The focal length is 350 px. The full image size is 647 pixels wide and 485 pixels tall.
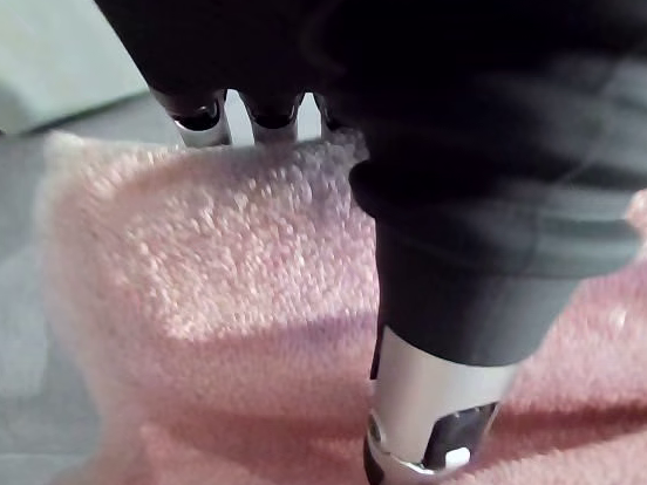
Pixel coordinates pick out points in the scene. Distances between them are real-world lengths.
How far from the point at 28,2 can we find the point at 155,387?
152 mm

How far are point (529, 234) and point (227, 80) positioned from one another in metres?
0.089

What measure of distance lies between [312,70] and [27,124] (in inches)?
5.58

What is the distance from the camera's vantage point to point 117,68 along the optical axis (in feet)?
0.477

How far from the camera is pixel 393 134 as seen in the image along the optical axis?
6.0 centimetres

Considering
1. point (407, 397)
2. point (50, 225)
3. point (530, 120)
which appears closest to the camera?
point (530, 120)

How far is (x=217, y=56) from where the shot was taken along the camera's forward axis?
3.90 inches

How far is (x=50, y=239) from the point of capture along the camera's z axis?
16.5 cm

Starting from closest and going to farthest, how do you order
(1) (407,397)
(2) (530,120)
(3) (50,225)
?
(2) (530,120) → (1) (407,397) → (3) (50,225)

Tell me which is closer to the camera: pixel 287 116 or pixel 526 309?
pixel 526 309

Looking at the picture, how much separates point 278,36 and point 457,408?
0.327 ft

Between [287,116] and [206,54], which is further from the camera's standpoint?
[287,116]

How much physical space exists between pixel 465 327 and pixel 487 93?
5.0 centimetres

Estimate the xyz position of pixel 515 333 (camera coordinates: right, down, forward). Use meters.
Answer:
(0.045, 0.021, 0.079)

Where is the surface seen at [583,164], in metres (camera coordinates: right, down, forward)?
(0.046, -0.014, 0.060)

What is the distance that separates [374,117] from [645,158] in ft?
0.168

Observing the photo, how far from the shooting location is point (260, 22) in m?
0.083

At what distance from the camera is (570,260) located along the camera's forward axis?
0.229 ft

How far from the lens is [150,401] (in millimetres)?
176

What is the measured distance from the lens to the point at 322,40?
0.071m

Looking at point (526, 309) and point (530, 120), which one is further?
point (526, 309)

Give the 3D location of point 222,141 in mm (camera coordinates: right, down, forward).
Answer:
(-40, -40, 148)

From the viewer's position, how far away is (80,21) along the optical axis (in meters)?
0.129
